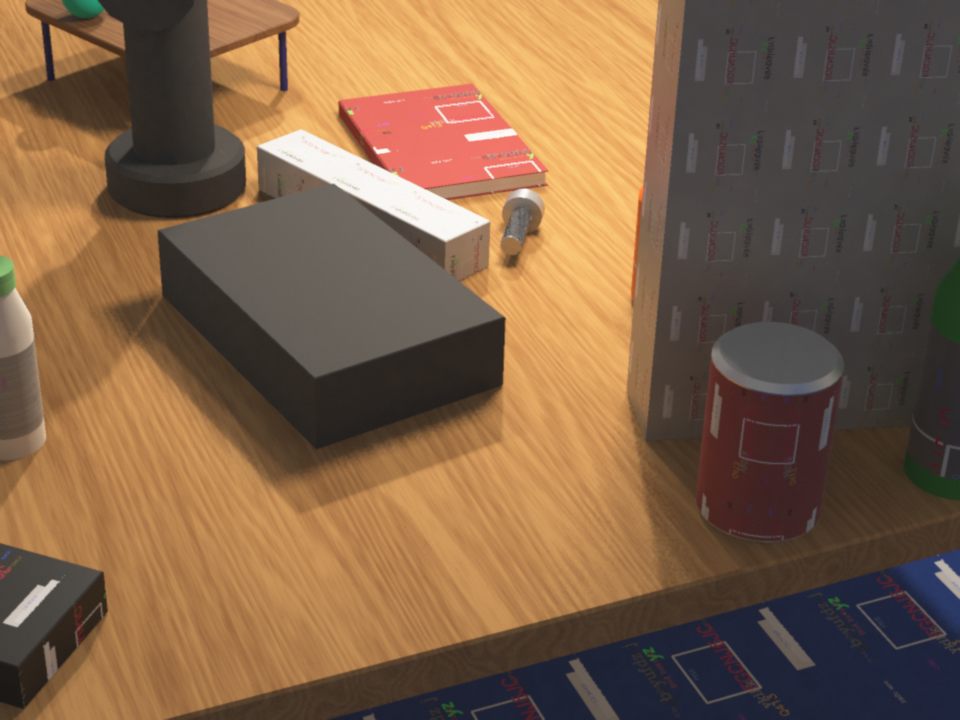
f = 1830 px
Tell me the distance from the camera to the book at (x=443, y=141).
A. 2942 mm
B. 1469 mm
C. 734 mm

B.

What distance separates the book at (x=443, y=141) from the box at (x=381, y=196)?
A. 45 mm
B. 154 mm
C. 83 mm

B.

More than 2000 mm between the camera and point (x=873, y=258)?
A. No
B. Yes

A.

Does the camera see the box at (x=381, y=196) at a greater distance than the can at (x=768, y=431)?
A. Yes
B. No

A.

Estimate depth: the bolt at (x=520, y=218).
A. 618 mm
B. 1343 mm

B.

